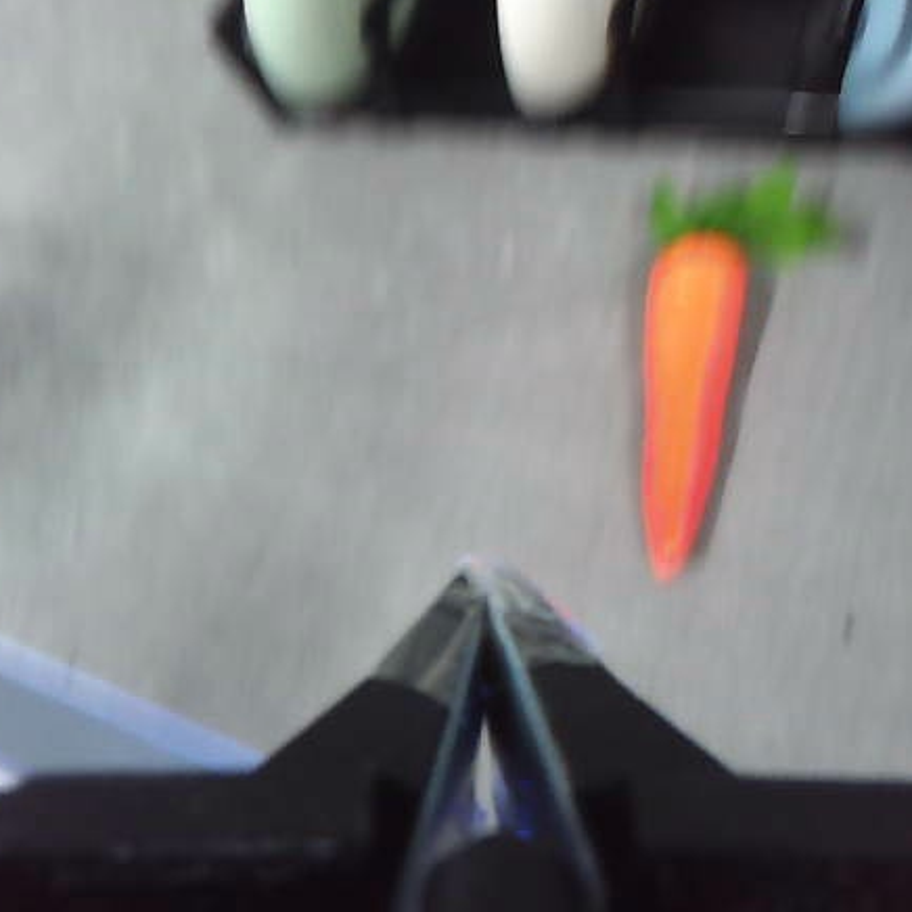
[INFO] the carrot @ (695,381) distance from fingertips: 263 millimetres
